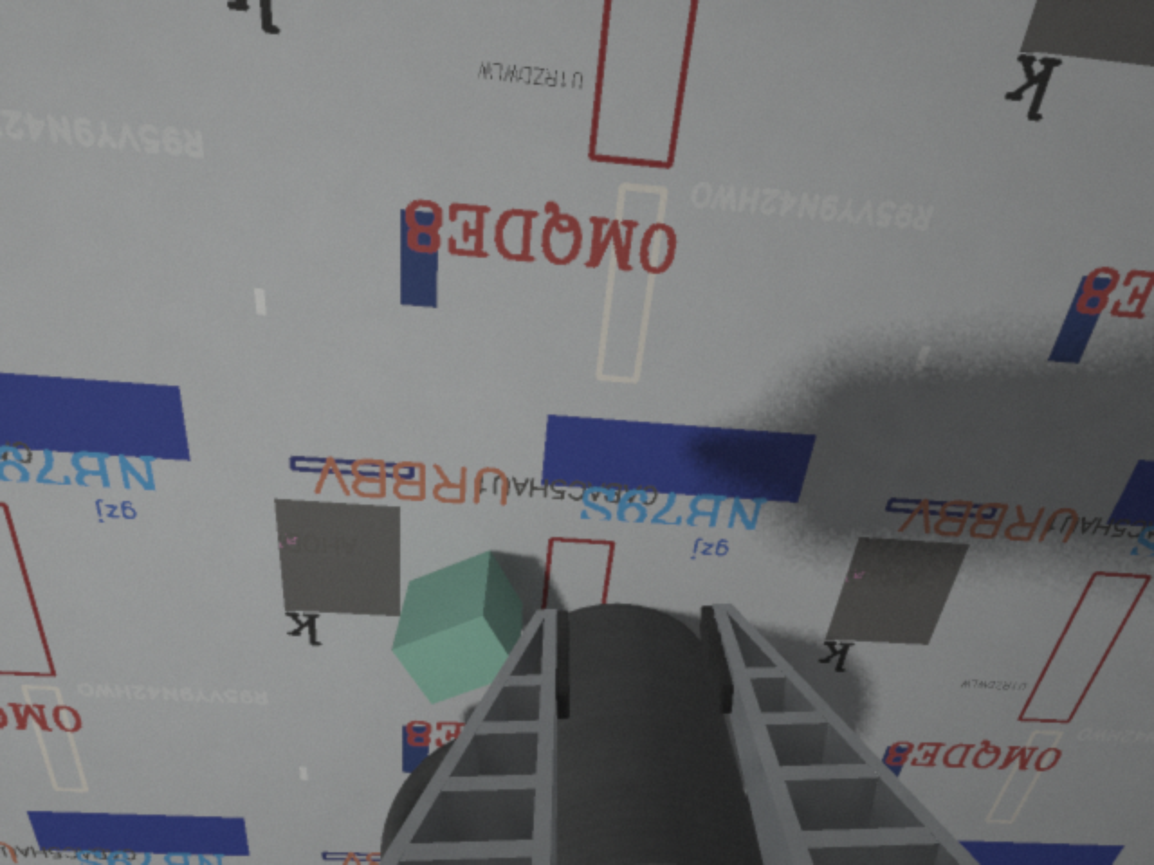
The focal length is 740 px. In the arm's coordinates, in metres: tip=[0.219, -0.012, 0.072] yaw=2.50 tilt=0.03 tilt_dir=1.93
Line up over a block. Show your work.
Block: pixel (458, 628)
Spot straight below the gripper: (605, 437)
Offset right in the image: about -0.045 m
Offset up in the image: about -0.042 m
Image right, in the arm's axes = (cos(yaw), sin(yaw)) = (cos(2.50), sin(2.50)) = (-0.801, 0.598)
Image up, in the arm's axes = (-sin(yaw), cos(yaw)) = (-0.598, -0.801)
Move = offset right * image right + offset up * image up = -0.045 * (-0.801, 0.598) + (-0.042) * (-0.598, -0.801) = (0.061, 0.007) m
Target = tip + move = (0.219, -0.012) + (0.061, 0.007) = (0.280, -0.005) m
Distance to move = sqrt(0.061^2 + 0.007^2) = 0.061 m
Already lined up (within 0.02 m)? 0.061 >= 0.02, so no
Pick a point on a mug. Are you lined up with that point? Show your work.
Mug: pixel (633, 750)
Spot straight below the gripper: (605, 437)
Offset right in the image: about 0.002 m
Offset up in the image: about -0.062 m
Image right, in the arm's axes = (cos(yaw), sin(yaw)) = (cos(2.50), sin(2.50)) = (-0.801, 0.598)
Image up, in the arm's axes = (-sin(yaw), cos(yaw)) = (-0.598, -0.801)
Move = offset right * image right + offset up * image up = 0.002 * (-0.801, 0.598) + (-0.062) * (-0.598, -0.801) = (0.035, 0.051) m
Target = tip + move = (0.219, -0.012) + (0.035, 0.051) = (0.254, 0.039) m
Distance to move = sqrt(0.035^2 + 0.051^2) = 0.062 m
Lined up (within 0.02 m)? 0.062 >= 0.02, so no
